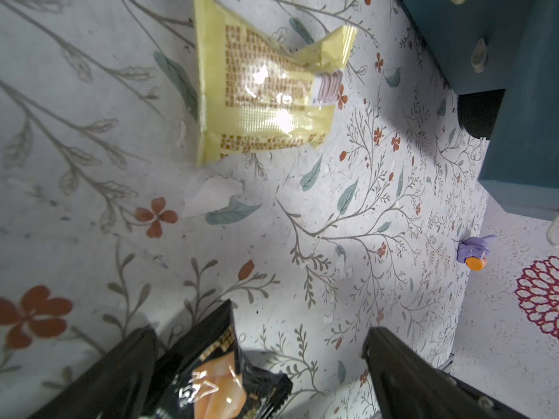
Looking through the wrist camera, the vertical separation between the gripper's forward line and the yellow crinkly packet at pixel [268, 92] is 8.4 cm up.
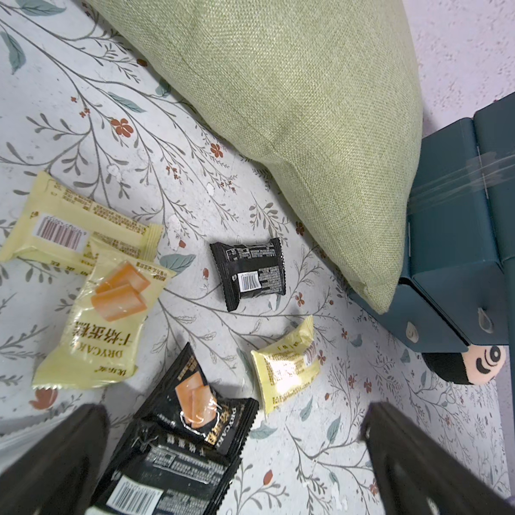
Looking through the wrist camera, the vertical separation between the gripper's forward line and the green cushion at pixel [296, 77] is 10.1 cm up.
